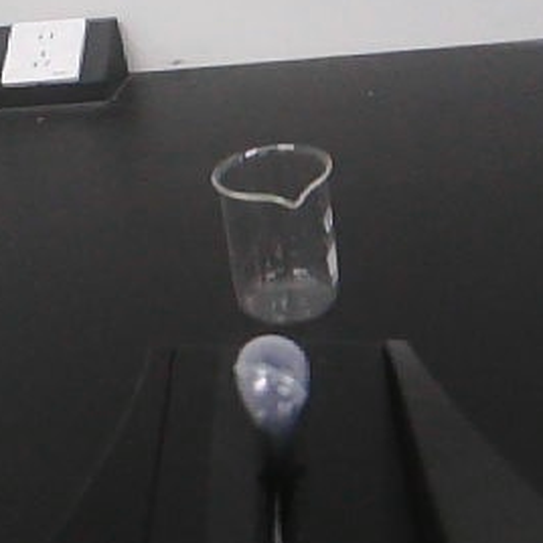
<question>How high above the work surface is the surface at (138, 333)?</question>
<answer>0.0 cm</answer>
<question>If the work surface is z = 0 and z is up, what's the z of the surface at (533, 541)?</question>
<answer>30.1 cm</answer>
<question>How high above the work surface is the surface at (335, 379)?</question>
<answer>29.4 cm</answer>
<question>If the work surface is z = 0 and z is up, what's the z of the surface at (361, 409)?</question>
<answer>29.4 cm</answer>
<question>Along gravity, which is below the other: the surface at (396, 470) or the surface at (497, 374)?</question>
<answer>the surface at (497, 374)</answer>
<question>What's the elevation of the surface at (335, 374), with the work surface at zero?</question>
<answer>29.4 cm</answer>
